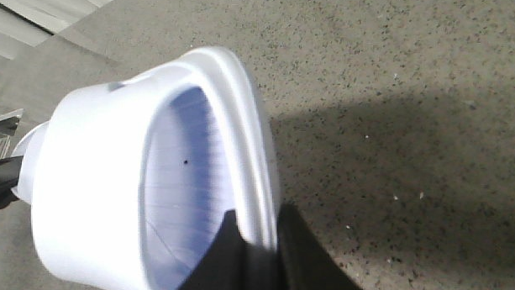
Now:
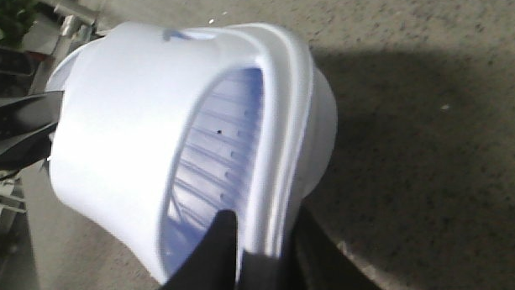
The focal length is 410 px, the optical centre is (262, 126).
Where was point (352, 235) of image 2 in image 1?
hidden
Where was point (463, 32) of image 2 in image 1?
[292, 54]
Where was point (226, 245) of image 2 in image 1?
on the gripper
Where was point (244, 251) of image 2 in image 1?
moved
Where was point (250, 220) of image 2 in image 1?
moved
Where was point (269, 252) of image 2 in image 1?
moved
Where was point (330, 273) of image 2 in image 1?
on the gripper
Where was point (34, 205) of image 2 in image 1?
out of view
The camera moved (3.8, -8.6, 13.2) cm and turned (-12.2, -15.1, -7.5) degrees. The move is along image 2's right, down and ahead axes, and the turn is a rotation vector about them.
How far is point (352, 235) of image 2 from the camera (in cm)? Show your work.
In image 1: hidden, so can't triangulate
Depth by eye ≈ 20.7 cm
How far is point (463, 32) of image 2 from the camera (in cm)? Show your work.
In image 1: (292, 54)
Lens distortion: small
Corrected for the turn = (292, 54) rotated by (12.2, 15.1, 7.5) degrees = (428, -36)
Parallax in y = -36 − 32 = -68 px
Pixels from centre = -36 − 126 = -162 px
Depth = (focal length × move down − pixels from centre × move ahead) ÷ parallax = (410 × (-8.6) − (-162) × 13.2) ÷ (-68) = (-3526 − (-2138.4)) ÷ (-68) = -1387.6 ÷ (-68) = 20.4 cm
